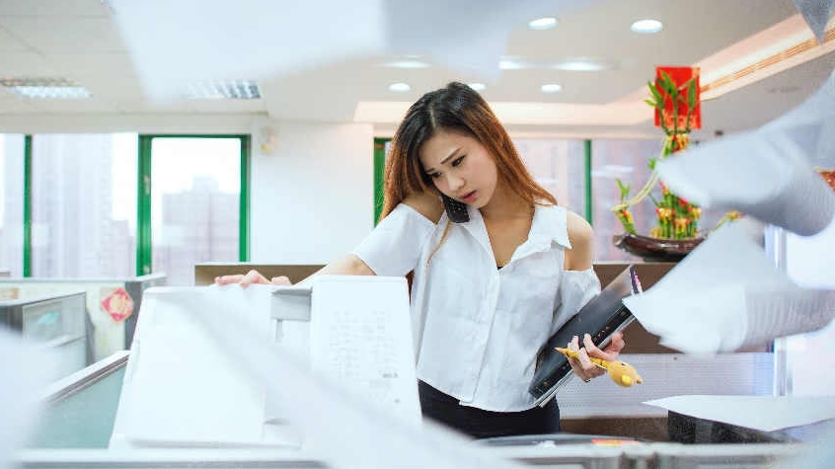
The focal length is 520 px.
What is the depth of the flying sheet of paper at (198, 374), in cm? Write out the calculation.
Endpoints: (196, 287), (196, 445)
Actual size ≈ 13.0 cm
Size in the image = 445 − 287 = 158 px
Distance = focal length × actual size ÷ size in the image = 520 × 13.0 ÷ 158 = 42.8 cm
